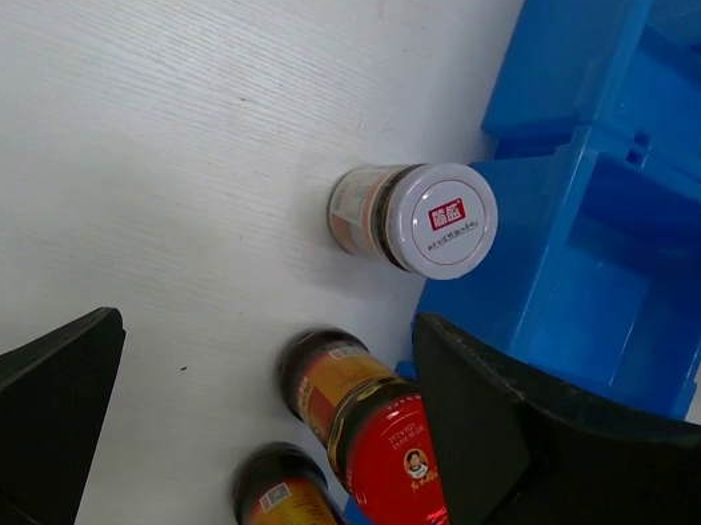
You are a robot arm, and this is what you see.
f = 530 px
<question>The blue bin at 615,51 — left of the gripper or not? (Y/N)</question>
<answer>N</answer>
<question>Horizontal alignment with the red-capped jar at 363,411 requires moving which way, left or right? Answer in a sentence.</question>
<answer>For alignment with the red-capped jar at 363,411, the direction of travel is right.</answer>
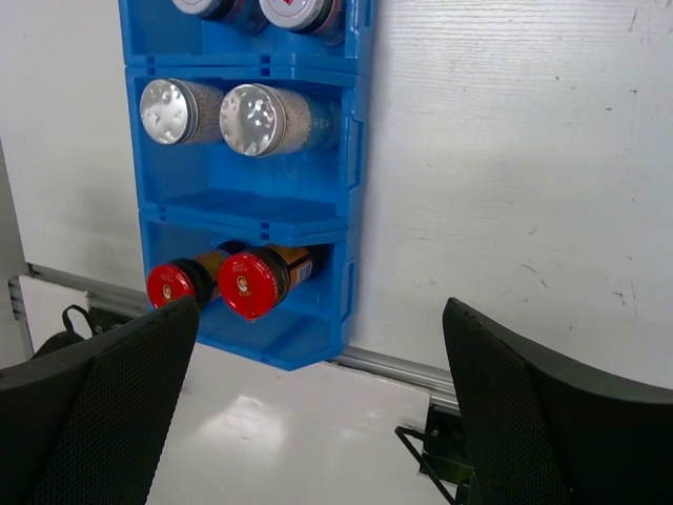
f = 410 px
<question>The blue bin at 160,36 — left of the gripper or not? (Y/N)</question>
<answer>Y</answer>
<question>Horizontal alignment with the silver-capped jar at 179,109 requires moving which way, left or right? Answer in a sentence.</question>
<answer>For alignment with the silver-capped jar at 179,109, the direction of travel is left.</answer>
